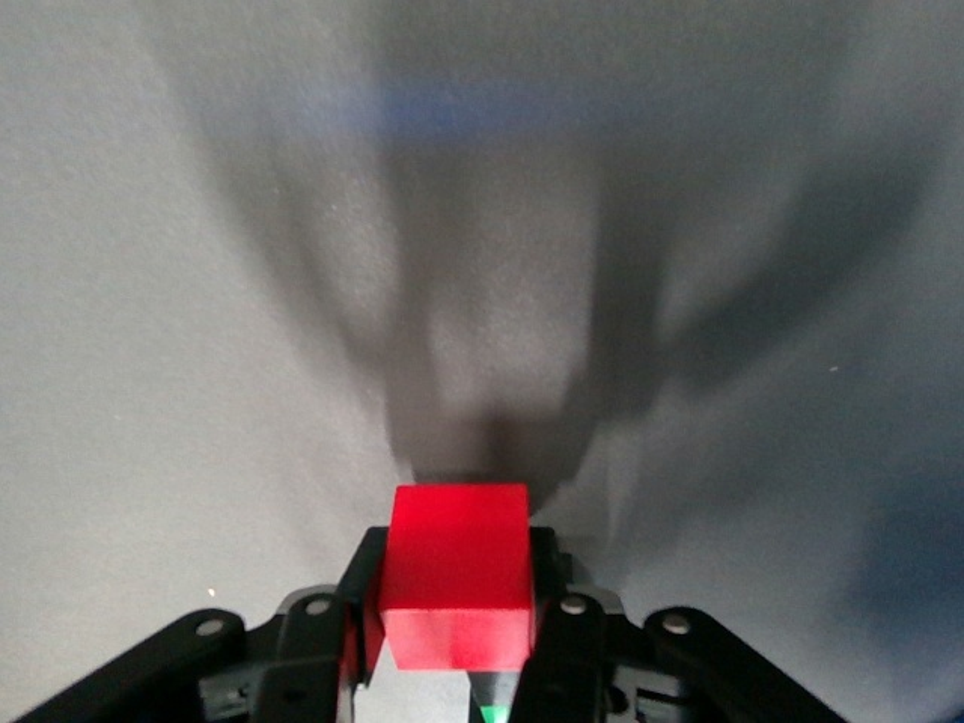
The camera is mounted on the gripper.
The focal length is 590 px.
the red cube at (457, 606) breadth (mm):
34
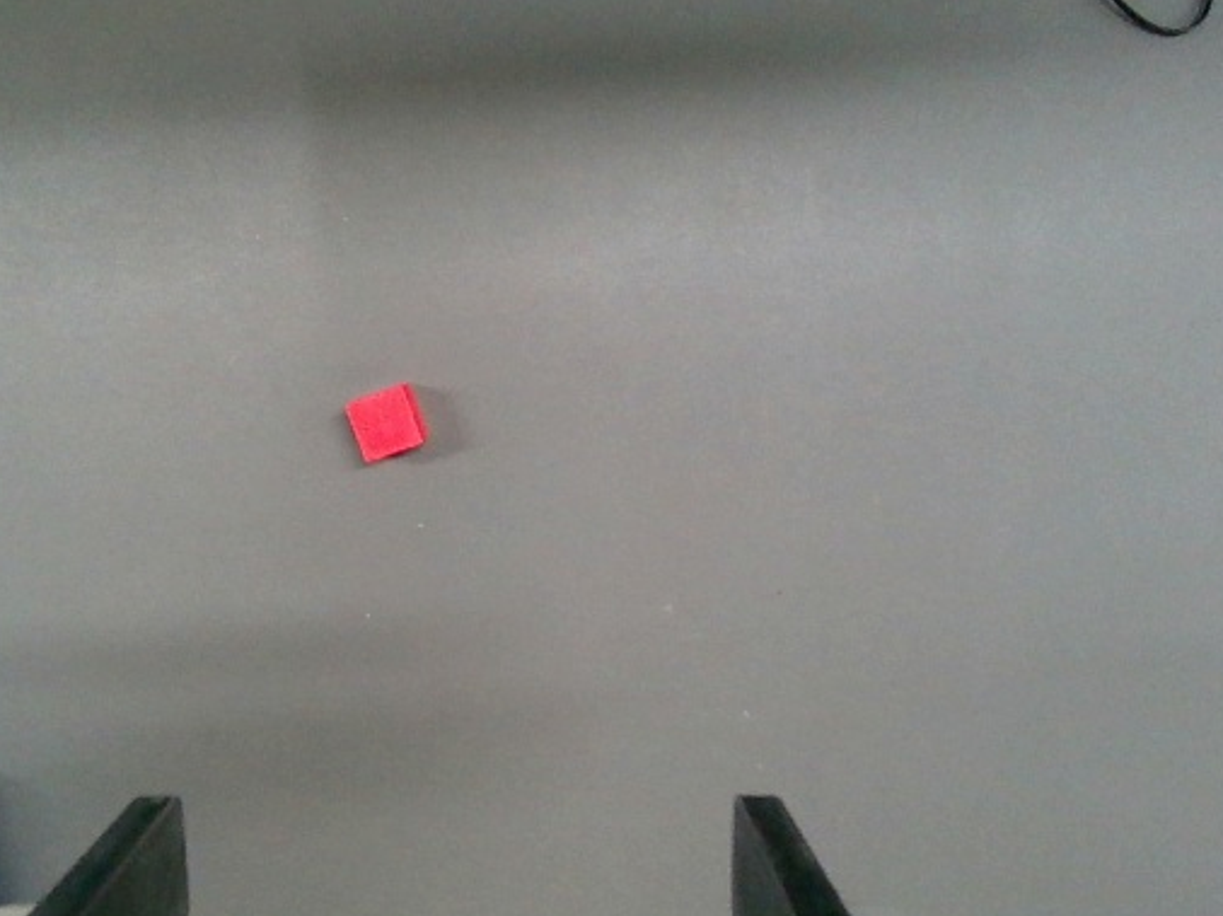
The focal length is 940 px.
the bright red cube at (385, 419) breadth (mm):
42
